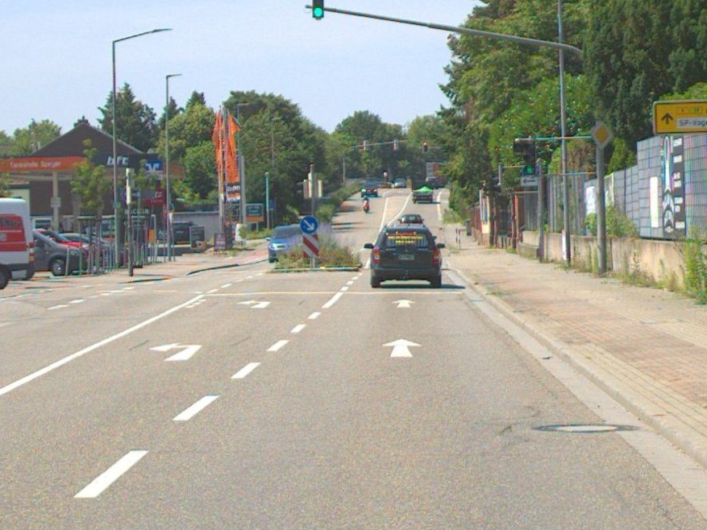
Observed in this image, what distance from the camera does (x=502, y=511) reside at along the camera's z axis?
14124 mm

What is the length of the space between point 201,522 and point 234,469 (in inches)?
115

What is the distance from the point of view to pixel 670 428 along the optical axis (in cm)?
1962

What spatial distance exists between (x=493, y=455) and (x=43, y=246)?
2439 inches

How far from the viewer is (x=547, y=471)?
16.2 metres

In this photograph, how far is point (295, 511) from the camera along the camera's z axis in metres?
14.2

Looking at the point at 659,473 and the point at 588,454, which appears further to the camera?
the point at 588,454

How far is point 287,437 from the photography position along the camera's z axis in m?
18.9

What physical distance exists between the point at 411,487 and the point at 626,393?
8727 millimetres

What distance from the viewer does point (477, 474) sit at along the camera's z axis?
1611 cm

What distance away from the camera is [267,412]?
21588 mm

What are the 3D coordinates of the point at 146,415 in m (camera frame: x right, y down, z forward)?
(-1.62, 1.17, 21.68)

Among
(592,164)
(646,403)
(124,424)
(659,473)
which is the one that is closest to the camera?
(659,473)

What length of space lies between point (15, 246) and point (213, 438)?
59801 mm

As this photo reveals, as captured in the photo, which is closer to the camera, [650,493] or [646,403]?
[650,493]

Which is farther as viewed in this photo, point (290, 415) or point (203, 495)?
point (290, 415)

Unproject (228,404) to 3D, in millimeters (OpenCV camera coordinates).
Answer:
(-1021, 1140, 22662)

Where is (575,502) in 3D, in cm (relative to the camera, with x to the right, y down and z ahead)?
(117, 125, 1458)

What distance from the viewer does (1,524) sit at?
547 inches

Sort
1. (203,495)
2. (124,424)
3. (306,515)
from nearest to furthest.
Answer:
(306,515) < (203,495) < (124,424)

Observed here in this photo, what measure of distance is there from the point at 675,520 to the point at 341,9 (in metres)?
52.0

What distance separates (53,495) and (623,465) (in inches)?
139

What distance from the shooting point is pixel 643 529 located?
13.3 m
